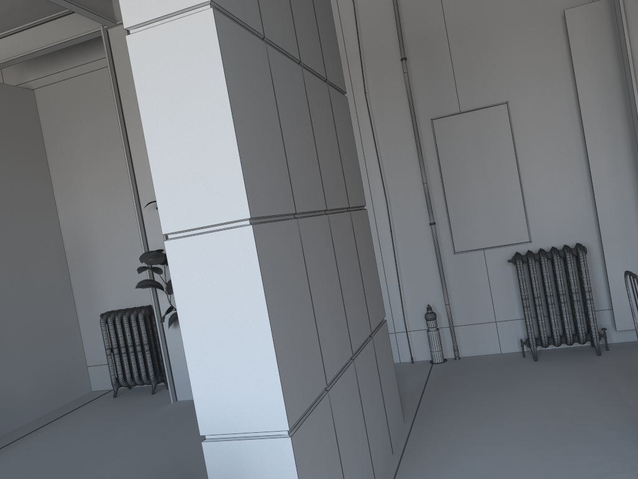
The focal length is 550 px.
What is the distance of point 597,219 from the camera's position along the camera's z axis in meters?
4.87

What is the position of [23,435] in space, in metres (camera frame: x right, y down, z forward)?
(-2.94, 1.94, 5.49)

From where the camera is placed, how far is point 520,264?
16.1 feet

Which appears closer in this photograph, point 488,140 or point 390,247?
point 488,140

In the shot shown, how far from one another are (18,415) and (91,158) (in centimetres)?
294

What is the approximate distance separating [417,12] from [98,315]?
16.3ft

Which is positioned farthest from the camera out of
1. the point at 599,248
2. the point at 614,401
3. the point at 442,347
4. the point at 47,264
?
the point at 47,264

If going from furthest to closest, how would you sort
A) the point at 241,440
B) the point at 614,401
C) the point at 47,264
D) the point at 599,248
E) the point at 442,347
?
the point at 47,264 → the point at 442,347 → the point at 599,248 → the point at 614,401 → the point at 241,440

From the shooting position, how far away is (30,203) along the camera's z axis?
6.40m

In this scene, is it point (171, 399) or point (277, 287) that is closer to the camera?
point (277, 287)

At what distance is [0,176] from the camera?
607cm

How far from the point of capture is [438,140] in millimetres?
5356

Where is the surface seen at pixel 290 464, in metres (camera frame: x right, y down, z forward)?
(-0.11, 0.86, 2.11)

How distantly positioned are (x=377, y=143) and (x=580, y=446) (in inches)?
130

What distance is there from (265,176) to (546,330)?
3.94 meters

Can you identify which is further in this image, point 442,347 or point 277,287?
point 442,347

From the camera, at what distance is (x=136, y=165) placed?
5.65 m

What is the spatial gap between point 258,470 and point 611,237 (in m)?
3.98

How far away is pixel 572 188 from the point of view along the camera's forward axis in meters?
5.05

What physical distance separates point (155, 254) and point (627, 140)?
14.3 ft

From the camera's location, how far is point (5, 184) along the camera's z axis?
6.11 meters

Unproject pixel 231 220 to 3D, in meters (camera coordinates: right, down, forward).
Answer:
(-0.33, -0.07, 2.10)

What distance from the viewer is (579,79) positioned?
4805mm
